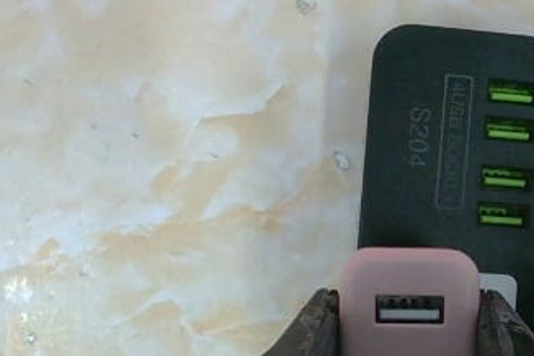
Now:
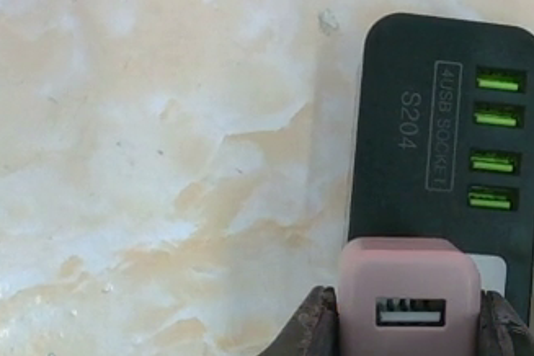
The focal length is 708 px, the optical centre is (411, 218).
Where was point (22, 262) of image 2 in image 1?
[1, 243]
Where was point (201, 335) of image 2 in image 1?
[177, 318]
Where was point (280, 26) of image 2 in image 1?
[254, 6]
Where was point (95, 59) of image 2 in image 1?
[68, 40]
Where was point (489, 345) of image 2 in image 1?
on the gripper
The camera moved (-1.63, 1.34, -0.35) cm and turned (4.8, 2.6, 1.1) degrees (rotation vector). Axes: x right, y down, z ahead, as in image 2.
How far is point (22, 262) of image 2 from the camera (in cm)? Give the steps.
Match in image 1: (1, 243)
Lens distortion: small
Without the rotation = (1, 243) rotated by (-4.8, -2.6, -1.1) degrees = (-45, 313)
Disparity in x = -45 - 22 = -67 px
Pixels from centre = -45 - 411 = -456 px
Depth = (focal length · move right - pixels from centre · move ahead) / disparity = (708 · (-1.63) - (-456) · (-0.35)) / (-67) = (-1154.04 - 159.6) / (-67) = -1313.64 / (-67) = 19.6 cm
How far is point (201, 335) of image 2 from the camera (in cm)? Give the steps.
Match in image 1: (177, 318)
Lens distortion: small
Without the rotation = (177, 318) rotated by (-4.8, -2.6, -1.1) degrees = (139, 387)
Disparity in x = 139 - 201 = -62 px
Pixels from centre = 139 - 411 = -272 px
Depth = (focal length · move right - pixels from centre · move ahead) / disparity = (708 · (-1.63) - (-272) · (-0.35)) / (-62) = (-1154.04 - 95.2) / (-62) = -1249.24 / (-62) = 20.1 cm
